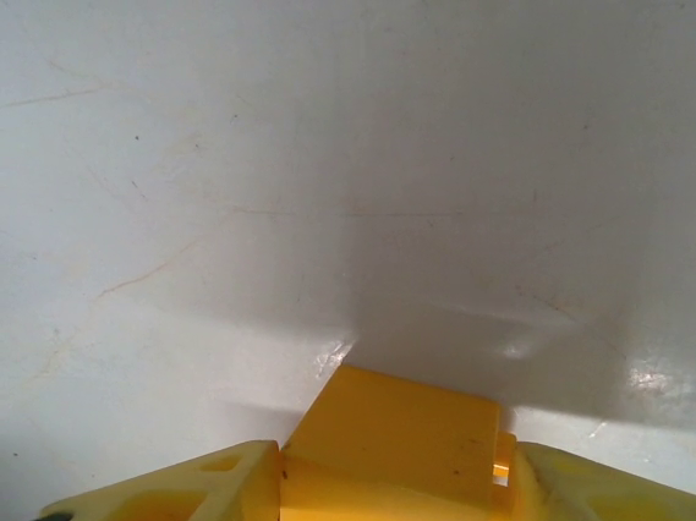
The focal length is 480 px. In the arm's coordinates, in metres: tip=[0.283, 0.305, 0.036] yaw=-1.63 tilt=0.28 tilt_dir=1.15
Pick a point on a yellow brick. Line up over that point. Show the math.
Yellow brick: at (392, 445)
Going straight down, the gripper lands at: (396, 465)
Error right in the picture: about -0.001 m
Error up in the picture: about 0.004 m
Picture right, in the arm's axes = (cos(yaw), sin(yaw)) = (cos(-1.63), sin(-1.63)) = (-0.059, -0.998)
Picture up, in the arm's axes = (-sin(yaw), cos(yaw)) = (0.998, -0.059)
Move = error right * picture right + error up * picture up = -0.001 * (-0.059, -0.998) + 0.004 * (0.998, -0.059) = (0.004, 0.001) m
Goal = tip + move = (0.283, 0.305) + (0.004, 0.001) = (0.287, 0.306) m
Length of the move = sqrt(0.004^2 + 0.001^2) = 0.004 m
Already lined up (within 0.02 m)? 0.004 < 0.02, so yes
